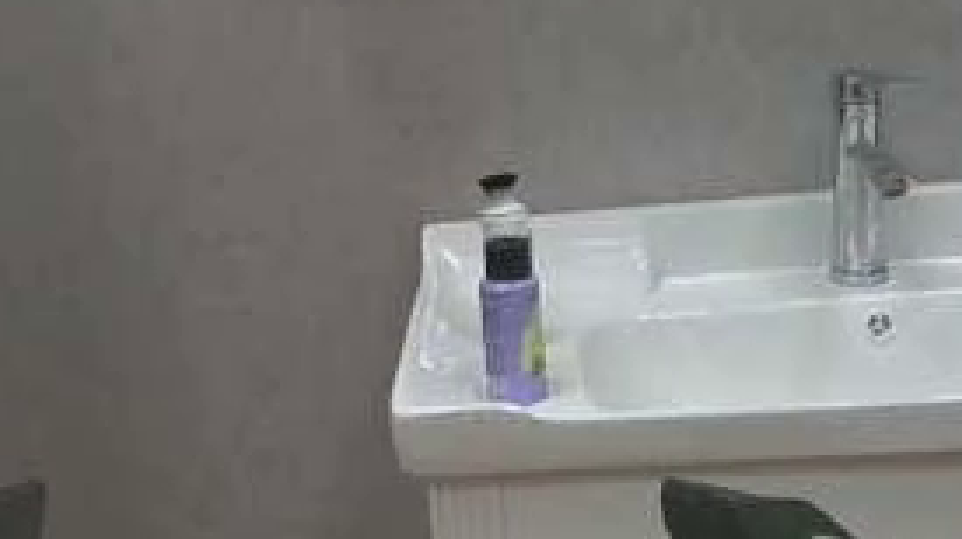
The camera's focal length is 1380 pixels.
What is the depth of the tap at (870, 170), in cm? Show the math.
Actual size ≈ 19.1 cm
Opposite edges: (868, 285), (872, 75)
Size in the image = √((872 - 868)² + (285 - 75)²) = 210 px
Distance = focal length · actual size / size in the image = 1380 · 19.1 / 210 = 125.5 cm
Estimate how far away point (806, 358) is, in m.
1.193
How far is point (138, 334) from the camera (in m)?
1.429
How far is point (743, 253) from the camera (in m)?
1.291
